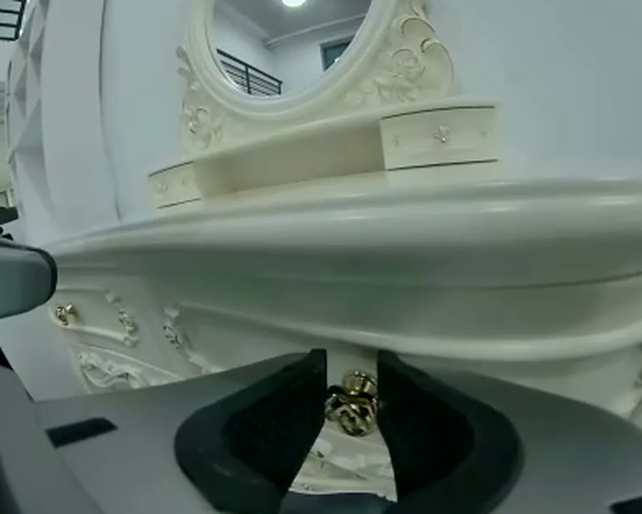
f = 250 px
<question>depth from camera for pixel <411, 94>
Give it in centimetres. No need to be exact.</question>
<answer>35 centimetres</answer>
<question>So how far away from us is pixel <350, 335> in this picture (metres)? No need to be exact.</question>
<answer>0.10 metres</answer>
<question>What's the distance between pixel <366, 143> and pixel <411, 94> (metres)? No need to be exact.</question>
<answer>0.13 metres</answer>
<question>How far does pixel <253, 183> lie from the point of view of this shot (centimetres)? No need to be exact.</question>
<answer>49 centimetres</answer>
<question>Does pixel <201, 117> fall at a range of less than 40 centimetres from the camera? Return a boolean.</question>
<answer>false</answer>
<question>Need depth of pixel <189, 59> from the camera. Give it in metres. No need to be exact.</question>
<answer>0.46 metres</answer>
